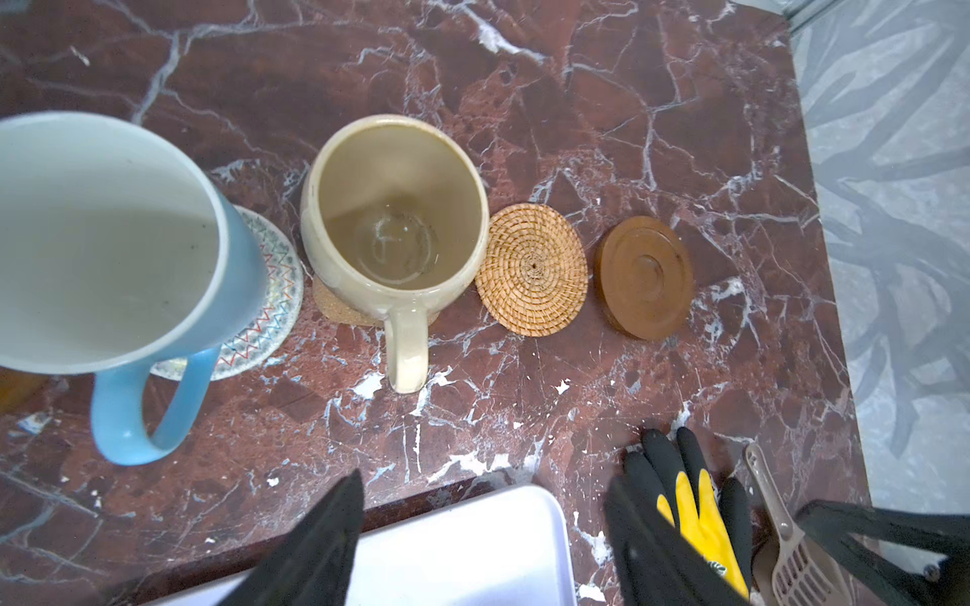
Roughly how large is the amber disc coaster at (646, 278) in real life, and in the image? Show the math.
Actual size ~ 11.0 cm
Edges: (625, 219), (663, 338)
Size in the image = sqrt((663 - 625)**2 + (338 - 219)**2) = 125 px
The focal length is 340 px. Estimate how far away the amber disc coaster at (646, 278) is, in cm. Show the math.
Depth = focal length * actual size / size in the image = 340 * 11.0 / 125 = 29.9 cm
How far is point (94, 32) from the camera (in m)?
0.211
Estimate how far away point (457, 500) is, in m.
0.254
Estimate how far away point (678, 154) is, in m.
0.364
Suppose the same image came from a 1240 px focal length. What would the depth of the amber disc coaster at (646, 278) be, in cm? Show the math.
Depth = focal length * actual size / size in the image = 1240 * 11.0 / 125 = 109.1 cm
